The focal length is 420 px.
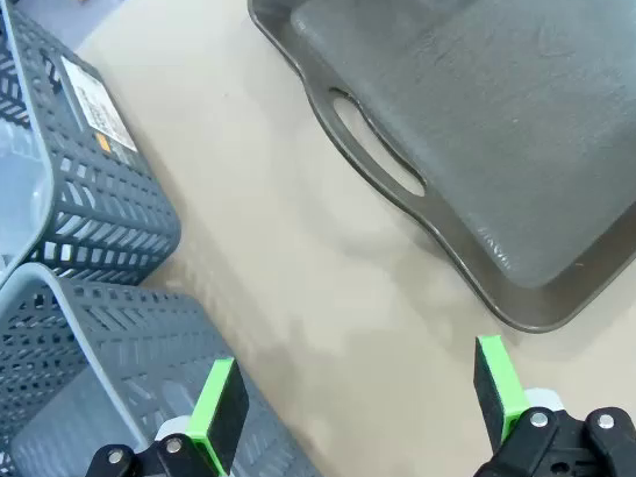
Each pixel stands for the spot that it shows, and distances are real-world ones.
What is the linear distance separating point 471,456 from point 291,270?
0.526 feet

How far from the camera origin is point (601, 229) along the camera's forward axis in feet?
0.69

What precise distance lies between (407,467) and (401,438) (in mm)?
20

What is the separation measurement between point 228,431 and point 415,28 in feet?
0.83

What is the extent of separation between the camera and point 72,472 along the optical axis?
0.28 meters

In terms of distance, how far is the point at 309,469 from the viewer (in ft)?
0.77

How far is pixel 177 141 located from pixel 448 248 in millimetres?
198

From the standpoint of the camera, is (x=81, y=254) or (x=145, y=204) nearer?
(x=81, y=254)

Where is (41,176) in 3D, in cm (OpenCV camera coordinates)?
(-17.8, -4.0, 23.0)

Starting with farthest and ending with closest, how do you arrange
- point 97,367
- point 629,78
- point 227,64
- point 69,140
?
point 227,64 → point 629,78 → point 69,140 → point 97,367

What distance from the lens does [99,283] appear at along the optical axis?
0.18m

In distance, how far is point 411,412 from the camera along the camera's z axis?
23.2 centimetres

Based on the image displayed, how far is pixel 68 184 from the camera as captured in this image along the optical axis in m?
0.17

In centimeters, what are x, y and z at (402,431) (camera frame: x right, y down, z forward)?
(5.1, 11.5, 23.2)

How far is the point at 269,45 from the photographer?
0.906ft

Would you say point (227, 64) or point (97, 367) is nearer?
point (97, 367)

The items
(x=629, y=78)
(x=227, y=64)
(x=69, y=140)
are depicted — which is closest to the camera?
(x=69, y=140)

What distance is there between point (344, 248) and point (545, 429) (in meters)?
0.18

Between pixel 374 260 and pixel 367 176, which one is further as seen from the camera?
pixel 374 260

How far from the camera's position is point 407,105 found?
0.25 m

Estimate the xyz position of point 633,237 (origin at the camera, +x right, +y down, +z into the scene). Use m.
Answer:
(0.177, -0.001, 0.192)

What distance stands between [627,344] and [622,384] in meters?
0.03

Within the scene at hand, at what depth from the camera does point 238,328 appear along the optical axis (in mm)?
261
